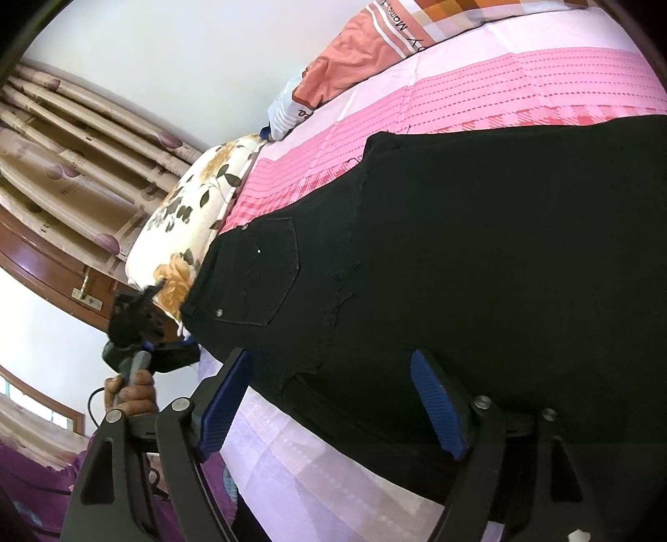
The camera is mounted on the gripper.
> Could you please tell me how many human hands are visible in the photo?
One hand
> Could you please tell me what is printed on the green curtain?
The curtain is beige, not green; it has purplish round shapes.
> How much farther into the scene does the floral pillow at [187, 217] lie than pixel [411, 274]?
around 523 millimetres
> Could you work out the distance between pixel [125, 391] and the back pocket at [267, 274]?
around 248 millimetres
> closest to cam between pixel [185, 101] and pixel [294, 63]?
pixel [294, 63]
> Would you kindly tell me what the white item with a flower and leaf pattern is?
A pillow
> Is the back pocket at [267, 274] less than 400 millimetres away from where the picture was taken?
yes
